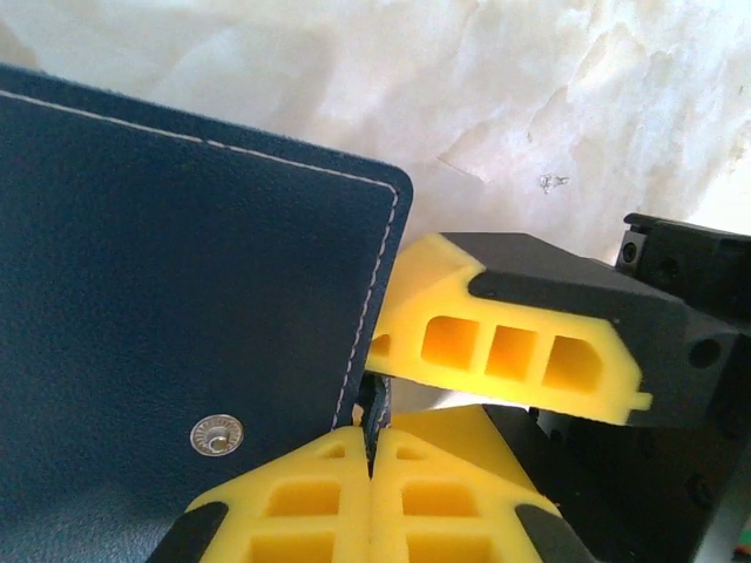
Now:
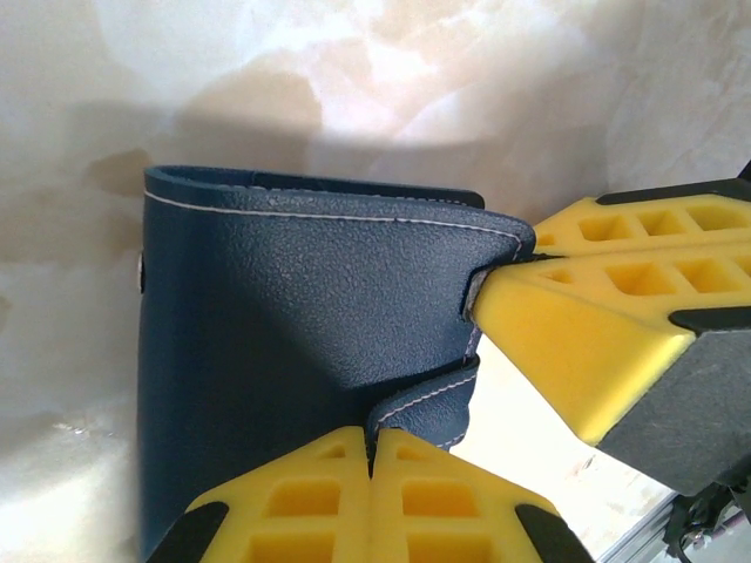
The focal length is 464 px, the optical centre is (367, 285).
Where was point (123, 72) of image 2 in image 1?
out of view
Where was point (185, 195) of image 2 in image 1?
moved
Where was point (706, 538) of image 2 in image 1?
hidden
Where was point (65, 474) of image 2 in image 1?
out of view
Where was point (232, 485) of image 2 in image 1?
on the gripper
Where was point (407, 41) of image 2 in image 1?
out of view
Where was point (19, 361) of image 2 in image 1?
out of view
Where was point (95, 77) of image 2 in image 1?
out of view
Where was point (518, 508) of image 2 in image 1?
on the gripper
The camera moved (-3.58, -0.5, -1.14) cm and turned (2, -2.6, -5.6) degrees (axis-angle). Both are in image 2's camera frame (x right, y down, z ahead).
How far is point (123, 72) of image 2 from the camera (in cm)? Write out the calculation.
Match in image 1: out of view, so can't triangulate
Depth by eye ~ 6.8 cm
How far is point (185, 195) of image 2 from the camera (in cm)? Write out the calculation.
Match in image 1: it moved, so can't triangulate
Depth by eye ~ 6.5 cm
